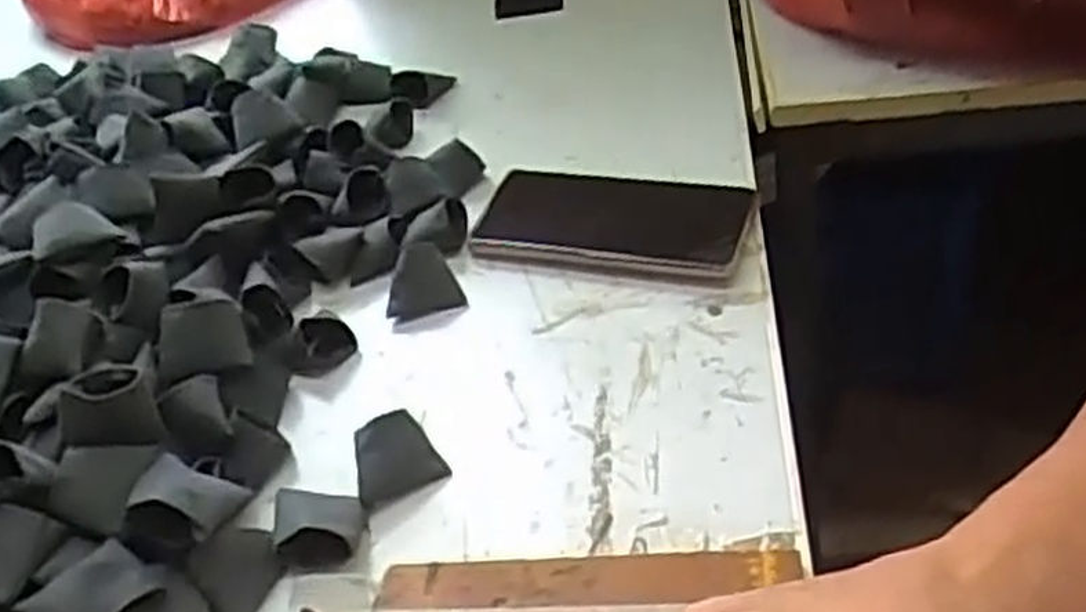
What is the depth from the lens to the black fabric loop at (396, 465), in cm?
49.4
